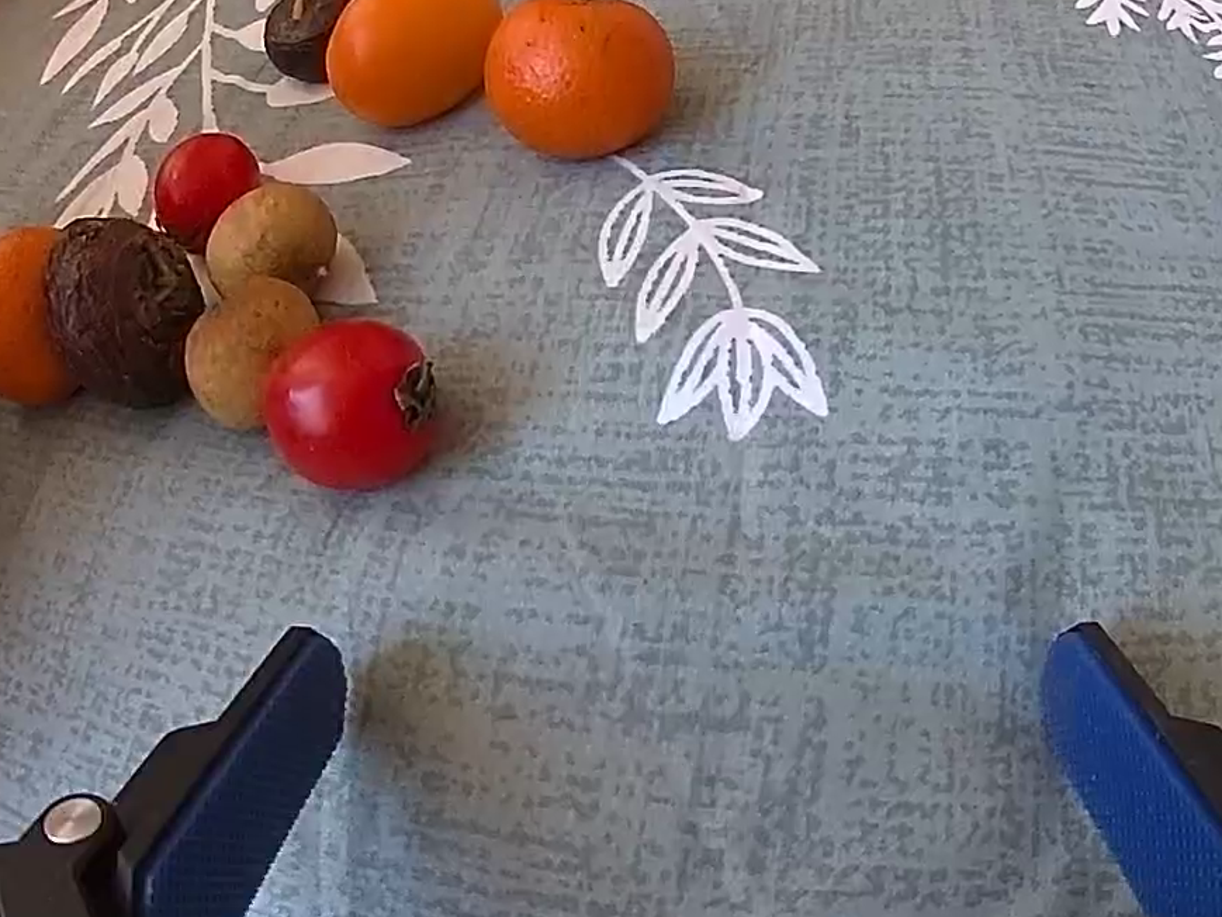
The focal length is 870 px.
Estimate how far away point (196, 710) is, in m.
0.12
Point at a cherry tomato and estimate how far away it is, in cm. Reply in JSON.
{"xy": [345, 390], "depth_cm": 12.5}
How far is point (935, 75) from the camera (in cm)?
18.3
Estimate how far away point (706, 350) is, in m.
0.15
